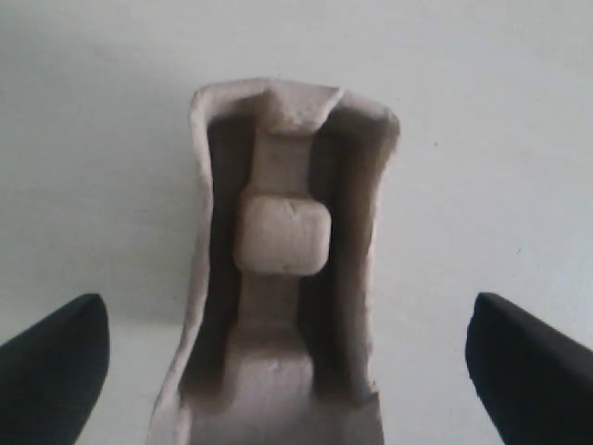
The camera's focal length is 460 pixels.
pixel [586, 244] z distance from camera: 20.6 centimetres
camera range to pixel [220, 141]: 13.9 centimetres
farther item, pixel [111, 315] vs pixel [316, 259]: pixel [111, 315]
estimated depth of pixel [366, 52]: 18.7 centimetres
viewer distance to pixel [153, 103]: 17.2 centimetres
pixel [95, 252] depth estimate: 16.8 centimetres
